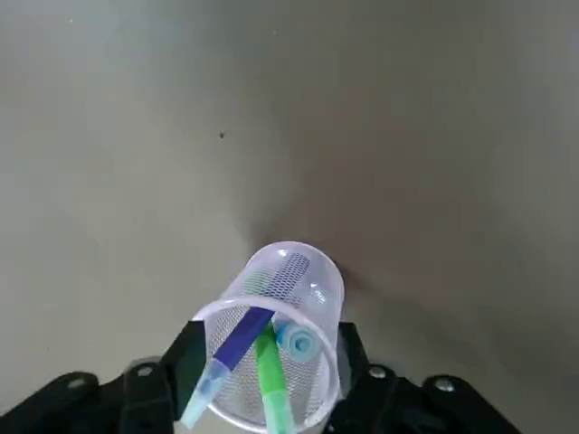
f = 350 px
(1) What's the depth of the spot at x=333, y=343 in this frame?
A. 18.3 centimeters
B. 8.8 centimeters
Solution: A. 18.3 centimeters
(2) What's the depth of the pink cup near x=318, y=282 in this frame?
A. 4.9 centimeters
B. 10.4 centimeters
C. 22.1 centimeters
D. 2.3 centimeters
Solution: C. 22.1 centimeters
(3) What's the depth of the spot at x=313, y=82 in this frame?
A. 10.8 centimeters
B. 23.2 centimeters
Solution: B. 23.2 centimeters
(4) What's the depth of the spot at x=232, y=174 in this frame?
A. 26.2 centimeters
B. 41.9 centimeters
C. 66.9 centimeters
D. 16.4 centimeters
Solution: A. 26.2 centimeters
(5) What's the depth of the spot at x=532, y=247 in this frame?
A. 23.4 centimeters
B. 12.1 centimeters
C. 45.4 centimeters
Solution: A. 23.4 centimeters
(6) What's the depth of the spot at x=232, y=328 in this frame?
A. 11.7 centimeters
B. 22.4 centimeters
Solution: B. 22.4 centimeters
